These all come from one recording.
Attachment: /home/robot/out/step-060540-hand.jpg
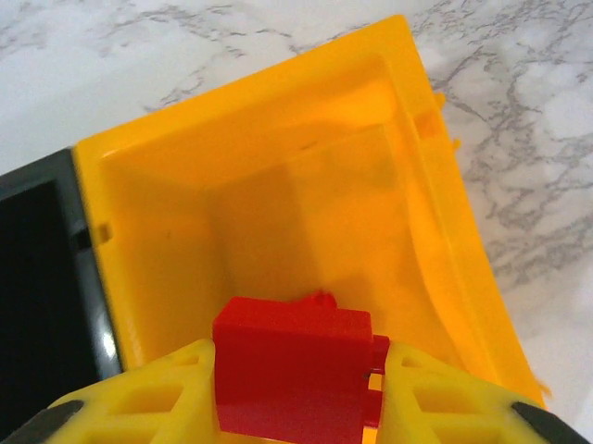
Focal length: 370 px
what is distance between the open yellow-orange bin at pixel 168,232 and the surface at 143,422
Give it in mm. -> 96 mm
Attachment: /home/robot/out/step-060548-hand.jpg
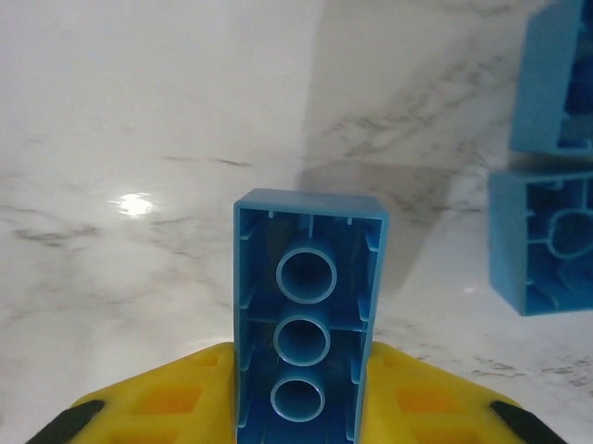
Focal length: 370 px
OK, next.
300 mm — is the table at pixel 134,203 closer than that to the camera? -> yes
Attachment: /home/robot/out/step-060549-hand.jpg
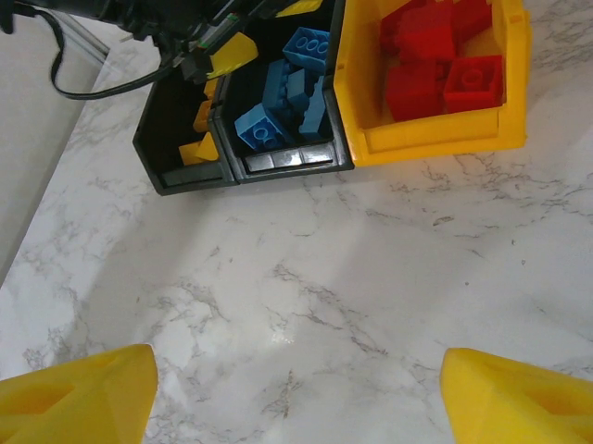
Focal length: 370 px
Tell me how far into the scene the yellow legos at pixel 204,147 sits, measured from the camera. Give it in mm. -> 401 mm
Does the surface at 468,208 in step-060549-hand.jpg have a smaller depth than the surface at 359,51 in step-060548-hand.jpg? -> no
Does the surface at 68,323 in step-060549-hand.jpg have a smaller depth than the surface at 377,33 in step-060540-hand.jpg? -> no
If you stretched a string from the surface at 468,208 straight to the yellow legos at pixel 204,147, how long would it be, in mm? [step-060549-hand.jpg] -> 274 mm
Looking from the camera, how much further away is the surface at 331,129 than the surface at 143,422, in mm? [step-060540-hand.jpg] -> 103 mm
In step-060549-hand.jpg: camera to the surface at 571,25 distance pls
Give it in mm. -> 278 mm
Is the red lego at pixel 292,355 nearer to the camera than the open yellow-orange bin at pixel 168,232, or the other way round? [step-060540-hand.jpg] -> the red lego
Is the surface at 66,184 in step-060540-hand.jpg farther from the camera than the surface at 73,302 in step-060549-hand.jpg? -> no
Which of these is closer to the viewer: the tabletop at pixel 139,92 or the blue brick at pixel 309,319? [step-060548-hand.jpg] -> the blue brick
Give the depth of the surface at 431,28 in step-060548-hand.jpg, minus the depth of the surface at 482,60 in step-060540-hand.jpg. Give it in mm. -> -81 mm
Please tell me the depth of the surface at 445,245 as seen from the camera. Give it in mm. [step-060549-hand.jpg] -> 265 mm
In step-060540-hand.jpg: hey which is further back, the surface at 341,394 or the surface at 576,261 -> the surface at 576,261
